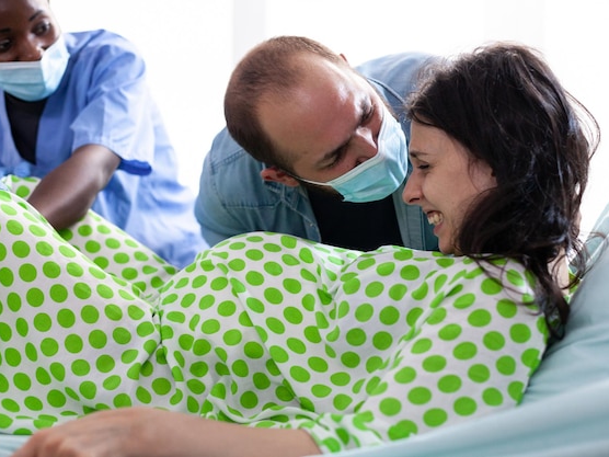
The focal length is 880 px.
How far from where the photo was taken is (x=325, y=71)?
137 centimetres

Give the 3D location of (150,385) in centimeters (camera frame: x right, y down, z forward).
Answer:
(-20, 20, 114)

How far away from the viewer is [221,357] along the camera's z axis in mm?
1106

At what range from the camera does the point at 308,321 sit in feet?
3.61

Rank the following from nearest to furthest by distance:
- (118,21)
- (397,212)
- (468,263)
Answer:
(468,263) → (397,212) → (118,21)

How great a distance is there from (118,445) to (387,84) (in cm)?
99

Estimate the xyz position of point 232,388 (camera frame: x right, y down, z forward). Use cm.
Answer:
(-9, 20, 111)

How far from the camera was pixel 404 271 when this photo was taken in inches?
43.0

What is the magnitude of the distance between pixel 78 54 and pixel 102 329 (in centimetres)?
94

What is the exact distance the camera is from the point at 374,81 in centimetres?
165

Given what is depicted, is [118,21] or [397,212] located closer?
[397,212]

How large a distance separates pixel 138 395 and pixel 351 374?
0.28 m

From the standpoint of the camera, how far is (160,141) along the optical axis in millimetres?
1991

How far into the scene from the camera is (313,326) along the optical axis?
3.59ft

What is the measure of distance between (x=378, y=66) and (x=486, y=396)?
96 centimetres

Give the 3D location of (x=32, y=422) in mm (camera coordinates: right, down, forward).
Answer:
(-347, 247, 1126)

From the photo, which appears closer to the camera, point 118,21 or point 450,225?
point 450,225

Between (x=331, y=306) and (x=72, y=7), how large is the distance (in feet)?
6.12

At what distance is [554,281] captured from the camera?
1036mm

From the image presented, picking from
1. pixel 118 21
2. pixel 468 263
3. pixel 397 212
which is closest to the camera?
pixel 468 263

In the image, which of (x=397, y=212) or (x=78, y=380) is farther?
(x=397, y=212)

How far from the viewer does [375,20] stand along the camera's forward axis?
2.43m

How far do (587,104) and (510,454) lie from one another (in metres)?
1.62
